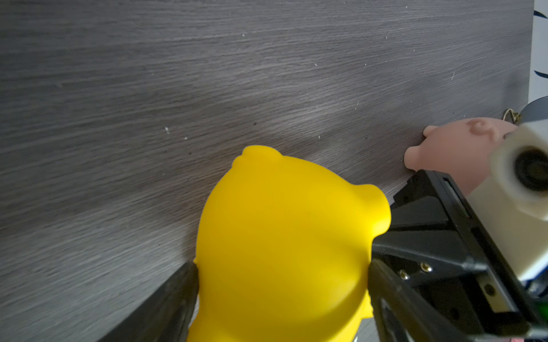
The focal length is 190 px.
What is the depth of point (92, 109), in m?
0.112
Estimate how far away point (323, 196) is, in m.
0.091
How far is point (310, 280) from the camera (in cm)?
7.9
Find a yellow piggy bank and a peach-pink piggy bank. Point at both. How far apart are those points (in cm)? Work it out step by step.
Yellow piggy bank: pixel (290, 225), depth ≈ 8.4 cm
Peach-pink piggy bank: pixel (457, 146), depth ≈ 19.9 cm
Offset across the image ≈ 18.5 cm
Depth offset = 19.9 − 8.4 = 11.5 cm
Total distance = √(offset across the image² + depth offset²) = √(18.5² + 11.5²) = 21.8 cm
